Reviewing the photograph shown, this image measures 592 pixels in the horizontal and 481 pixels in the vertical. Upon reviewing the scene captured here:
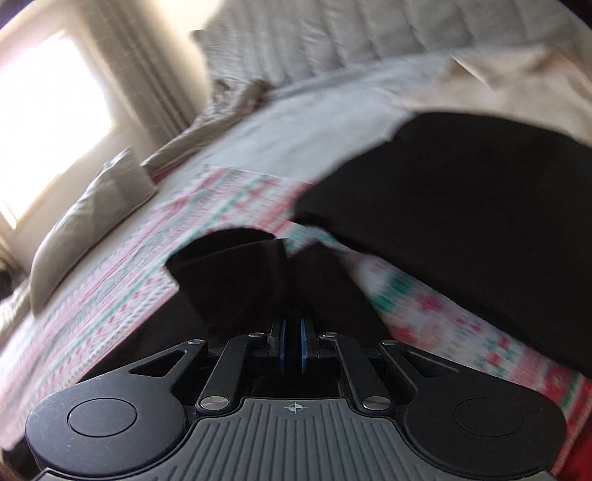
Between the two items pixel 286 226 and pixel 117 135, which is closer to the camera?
pixel 286 226

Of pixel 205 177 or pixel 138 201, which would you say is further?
pixel 138 201

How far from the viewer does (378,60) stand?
58.8cm

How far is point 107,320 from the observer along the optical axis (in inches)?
12.78

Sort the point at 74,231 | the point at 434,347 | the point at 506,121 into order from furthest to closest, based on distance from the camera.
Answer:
the point at 74,231, the point at 506,121, the point at 434,347

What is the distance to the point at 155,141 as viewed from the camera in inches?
86.52

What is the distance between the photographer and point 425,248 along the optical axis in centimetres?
14.9

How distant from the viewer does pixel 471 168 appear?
17.9 centimetres

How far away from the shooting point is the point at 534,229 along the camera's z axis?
127 millimetres

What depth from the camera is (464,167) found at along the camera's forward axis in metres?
0.184

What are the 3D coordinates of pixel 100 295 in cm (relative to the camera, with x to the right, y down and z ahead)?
(-36.3, 7.0, 40.6)

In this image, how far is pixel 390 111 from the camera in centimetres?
41.9

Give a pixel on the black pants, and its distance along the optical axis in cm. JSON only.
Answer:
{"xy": [236, 273], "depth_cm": 15.8}

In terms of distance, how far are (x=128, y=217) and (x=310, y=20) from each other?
2.776ft

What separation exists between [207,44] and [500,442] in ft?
5.424

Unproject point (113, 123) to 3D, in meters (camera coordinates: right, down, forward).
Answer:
(-1.793, -1.296, 1.990)

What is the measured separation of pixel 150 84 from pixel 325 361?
284.0 cm

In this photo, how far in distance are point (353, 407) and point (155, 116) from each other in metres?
2.799
